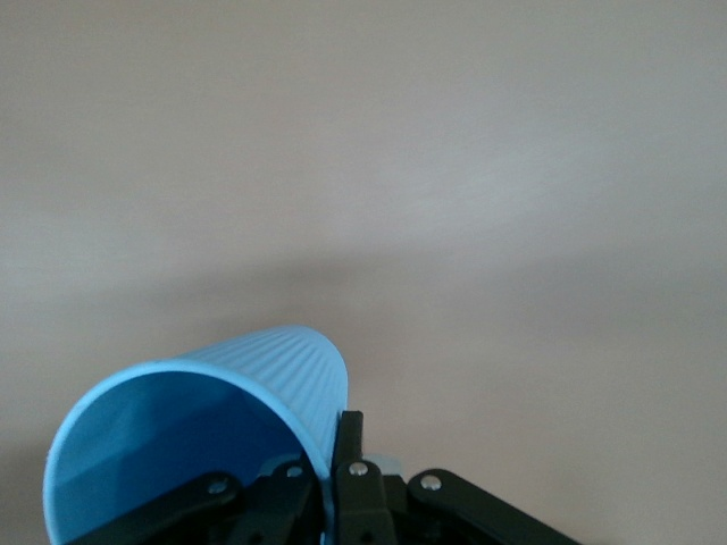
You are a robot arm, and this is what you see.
From this vantage point, how far off is the spot at pixel (300, 48)?
Options: 131.8 centimetres | 37.3 centimetres | 19.9 centimetres | 70.1 centimetres
37.3 centimetres

Distance from camera: which is greater, the spot at pixel (73, 362) or the spot at pixel (301, 377)?
Options: the spot at pixel (301, 377) | the spot at pixel (73, 362)
the spot at pixel (73, 362)

Is the spot at pixel (52, 210) more in the foreground than the spot at pixel (459, 505)?
Options: No | Yes
No

What distance separates the spot at pixel (637, 135) from the camera?
Options: 18.0 centimetres | 36.9 centimetres
36.9 centimetres

What is the distance between the camera and the spot at pixel (75, 502)?
Options: 13.1 centimetres | 6.8 centimetres
13.1 centimetres

In the actual world, the spot at pixel (301, 377) is how far from the spot at pixel (459, 505)?
Options: 7.6 centimetres | 3.5 centimetres
7.6 centimetres

